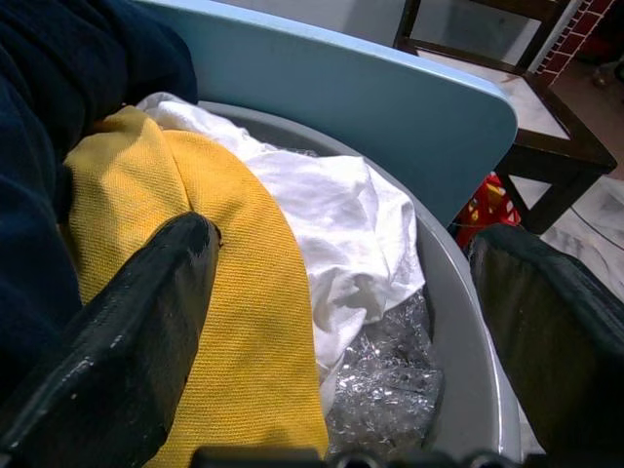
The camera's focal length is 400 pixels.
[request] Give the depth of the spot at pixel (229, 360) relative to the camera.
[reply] Close to 13.0 cm.
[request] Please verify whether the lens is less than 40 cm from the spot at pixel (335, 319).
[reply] yes
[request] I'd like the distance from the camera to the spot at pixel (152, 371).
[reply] It's 6.5 cm away.
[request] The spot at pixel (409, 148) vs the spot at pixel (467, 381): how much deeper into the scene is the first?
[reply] Roughly 8.6 cm farther from the camera.
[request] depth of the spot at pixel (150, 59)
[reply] Depth: 19.8 cm.
